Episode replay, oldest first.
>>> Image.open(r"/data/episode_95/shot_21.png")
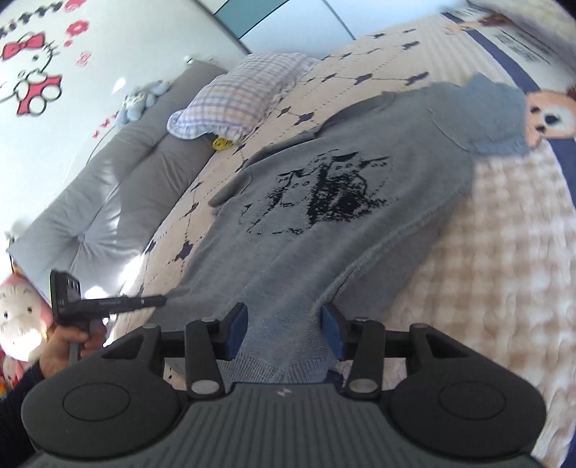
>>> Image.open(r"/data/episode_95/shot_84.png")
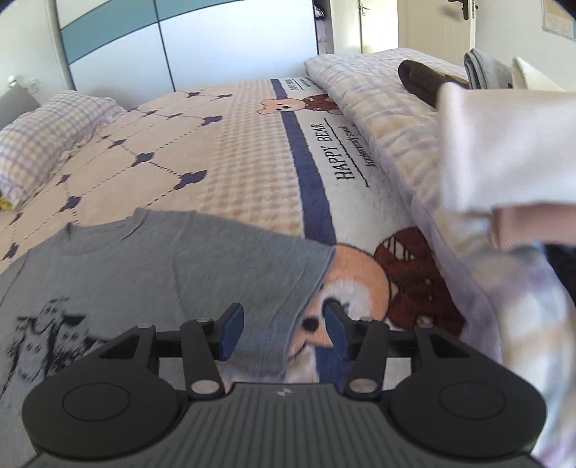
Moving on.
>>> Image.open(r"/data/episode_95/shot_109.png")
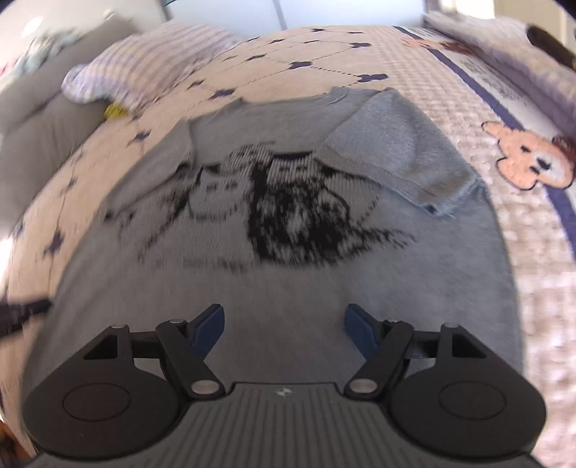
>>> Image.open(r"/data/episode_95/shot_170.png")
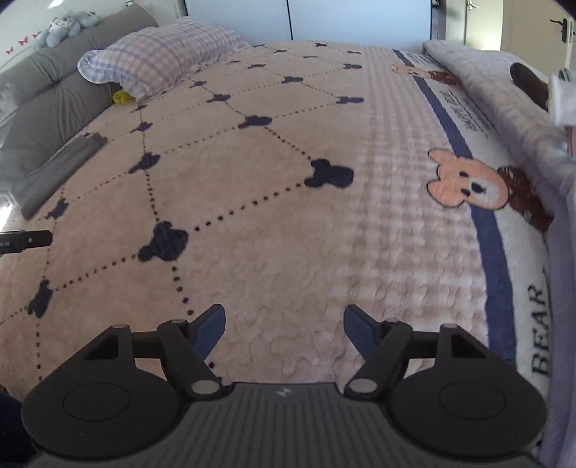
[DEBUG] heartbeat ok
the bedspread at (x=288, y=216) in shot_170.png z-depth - 285 mm
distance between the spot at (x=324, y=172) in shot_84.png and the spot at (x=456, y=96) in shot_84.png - 303 mm
